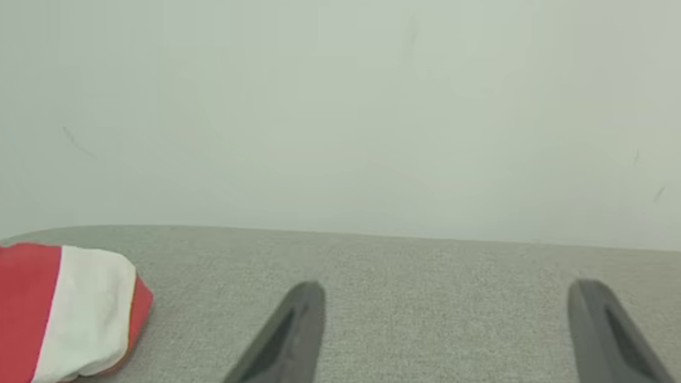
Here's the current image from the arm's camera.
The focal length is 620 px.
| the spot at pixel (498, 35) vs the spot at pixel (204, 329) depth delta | 23.0 cm |
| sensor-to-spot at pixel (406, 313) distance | 35.1 cm |
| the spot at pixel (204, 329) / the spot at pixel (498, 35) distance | 38.8 cm |
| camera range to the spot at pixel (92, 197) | 65.6 cm |
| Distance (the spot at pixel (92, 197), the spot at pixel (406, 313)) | 42.1 cm |
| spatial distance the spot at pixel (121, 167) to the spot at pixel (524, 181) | 40.1 cm |
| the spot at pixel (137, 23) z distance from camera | 60.5 cm |
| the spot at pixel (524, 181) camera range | 60.7 cm |
